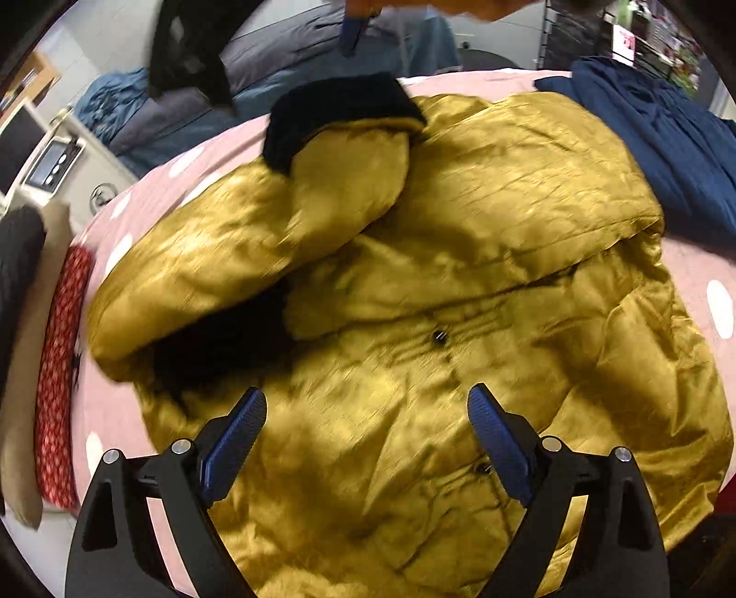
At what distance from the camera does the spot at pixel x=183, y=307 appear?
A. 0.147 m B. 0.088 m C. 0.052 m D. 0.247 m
A. 0.147 m
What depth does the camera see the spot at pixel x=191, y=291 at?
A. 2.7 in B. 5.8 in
B. 5.8 in
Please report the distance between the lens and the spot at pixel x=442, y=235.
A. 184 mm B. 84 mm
A. 184 mm
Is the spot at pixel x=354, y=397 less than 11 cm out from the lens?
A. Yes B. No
B. No
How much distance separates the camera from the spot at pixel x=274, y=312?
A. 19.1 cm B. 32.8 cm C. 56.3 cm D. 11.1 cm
A. 19.1 cm
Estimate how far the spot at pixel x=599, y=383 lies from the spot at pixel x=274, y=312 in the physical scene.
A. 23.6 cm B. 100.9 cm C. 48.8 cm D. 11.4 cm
A. 23.6 cm
